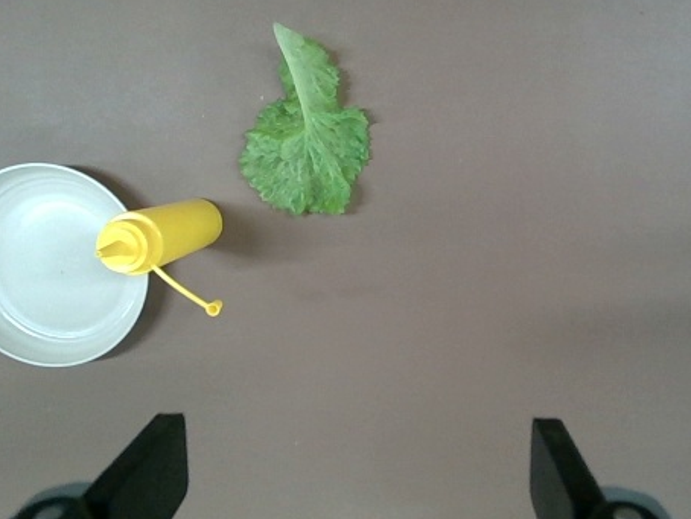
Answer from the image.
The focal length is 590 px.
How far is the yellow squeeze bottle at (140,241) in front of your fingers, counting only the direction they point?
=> To be level with the yellow squeeze bottle at (140,241), the gripper must still advance 25.9 centimetres.
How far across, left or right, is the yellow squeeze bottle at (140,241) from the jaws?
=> The lateral offset of the yellow squeeze bottle at (140,241) from the gripper fingertips is 17.3 centimetres left.
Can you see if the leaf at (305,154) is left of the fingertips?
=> yep
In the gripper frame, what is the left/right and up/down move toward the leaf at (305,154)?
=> Aligning the claw with the leaf at (305,154) in gripper coordinates takes 7.5 centimetres left and 7.3 centimetres up.
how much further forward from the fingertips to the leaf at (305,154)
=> Along where the gripper points, the separation between its tips and the leaf at (305,154) is 39.0 centimetres.
